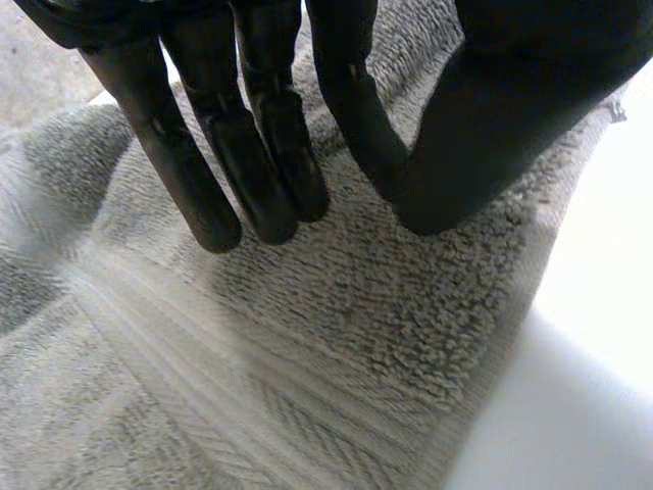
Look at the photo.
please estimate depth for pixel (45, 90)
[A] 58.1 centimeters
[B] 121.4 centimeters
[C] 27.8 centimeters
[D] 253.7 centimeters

A

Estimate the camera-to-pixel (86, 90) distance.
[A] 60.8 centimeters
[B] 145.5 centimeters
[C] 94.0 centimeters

A

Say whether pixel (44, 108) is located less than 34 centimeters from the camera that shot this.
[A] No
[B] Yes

A

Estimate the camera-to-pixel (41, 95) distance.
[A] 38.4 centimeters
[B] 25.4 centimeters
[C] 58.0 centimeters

C

